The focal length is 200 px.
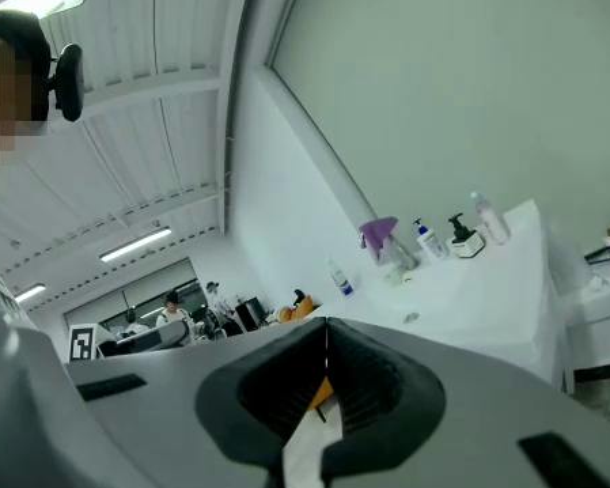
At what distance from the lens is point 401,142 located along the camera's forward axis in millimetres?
788

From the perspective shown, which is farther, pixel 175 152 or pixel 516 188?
pixel 175 152

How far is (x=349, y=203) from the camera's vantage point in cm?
110.3

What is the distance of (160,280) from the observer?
3.801 metres

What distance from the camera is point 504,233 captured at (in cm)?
41.6

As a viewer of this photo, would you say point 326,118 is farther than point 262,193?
No

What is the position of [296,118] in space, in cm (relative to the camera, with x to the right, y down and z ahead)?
(-6.8, -79.8, 117.6)

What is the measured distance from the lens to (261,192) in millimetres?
1938

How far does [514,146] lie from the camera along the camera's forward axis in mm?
433

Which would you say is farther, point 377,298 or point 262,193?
point 262,193

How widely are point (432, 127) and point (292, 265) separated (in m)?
1.690

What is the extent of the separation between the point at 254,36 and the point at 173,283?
14.097 feet

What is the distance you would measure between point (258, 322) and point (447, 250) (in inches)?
156.83

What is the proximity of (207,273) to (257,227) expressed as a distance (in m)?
2.185

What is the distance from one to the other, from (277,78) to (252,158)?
2.477 feet

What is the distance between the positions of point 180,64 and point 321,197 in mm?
1579

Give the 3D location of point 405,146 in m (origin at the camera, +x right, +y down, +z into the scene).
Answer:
(0.446, -0.435, 0.782)

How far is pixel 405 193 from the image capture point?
89.8cm

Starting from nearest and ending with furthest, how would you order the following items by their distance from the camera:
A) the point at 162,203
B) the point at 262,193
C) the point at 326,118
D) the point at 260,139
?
the point at 326,118 → the point at 260,139 → the point at 262,193 → the point at 162,203

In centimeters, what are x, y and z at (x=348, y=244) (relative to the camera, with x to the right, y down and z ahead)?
(24.9, 0.3, 116.5)

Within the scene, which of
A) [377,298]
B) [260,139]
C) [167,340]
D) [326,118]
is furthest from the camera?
[260,139]

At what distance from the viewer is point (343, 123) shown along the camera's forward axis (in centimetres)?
100.8

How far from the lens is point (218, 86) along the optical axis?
53.85 inches
